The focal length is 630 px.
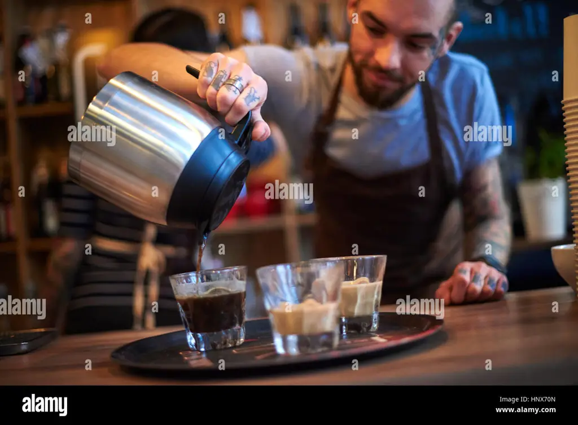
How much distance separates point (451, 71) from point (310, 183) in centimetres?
54

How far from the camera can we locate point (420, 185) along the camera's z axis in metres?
1.66

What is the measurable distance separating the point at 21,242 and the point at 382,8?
212 cm

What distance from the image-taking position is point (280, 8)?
2.78m

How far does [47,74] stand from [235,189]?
2.26 meters

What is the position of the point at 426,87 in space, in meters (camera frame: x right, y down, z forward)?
(0.36, -0.33, 1.64)

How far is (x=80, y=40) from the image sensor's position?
2.88m

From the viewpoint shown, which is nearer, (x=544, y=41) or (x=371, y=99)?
(x=371, y=99)

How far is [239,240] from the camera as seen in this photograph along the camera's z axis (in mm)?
2971

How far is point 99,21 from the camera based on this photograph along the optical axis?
290 cm

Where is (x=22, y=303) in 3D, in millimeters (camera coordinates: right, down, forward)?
(-1278, 438, 3014)

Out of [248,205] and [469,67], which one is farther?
[248,205]

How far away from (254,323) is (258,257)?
6.38 ft

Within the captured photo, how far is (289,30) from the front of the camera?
2.74 metres

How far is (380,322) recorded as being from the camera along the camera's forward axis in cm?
95

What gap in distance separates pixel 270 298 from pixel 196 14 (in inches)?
60.8

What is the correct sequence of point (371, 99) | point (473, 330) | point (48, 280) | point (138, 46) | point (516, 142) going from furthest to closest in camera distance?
point (516, 142)
point (48, 280)
point (371, 99)
point (138, 46)
point (473, 330)

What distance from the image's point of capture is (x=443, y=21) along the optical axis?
4.36ft

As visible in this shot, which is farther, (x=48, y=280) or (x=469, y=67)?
(x=48, y=280)

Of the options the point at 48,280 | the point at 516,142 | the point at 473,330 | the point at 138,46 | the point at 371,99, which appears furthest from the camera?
the point at 516,142

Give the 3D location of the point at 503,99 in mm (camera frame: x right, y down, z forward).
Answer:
(932, -491, 2736)

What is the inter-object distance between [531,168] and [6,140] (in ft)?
7.76

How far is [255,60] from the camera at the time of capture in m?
1.46
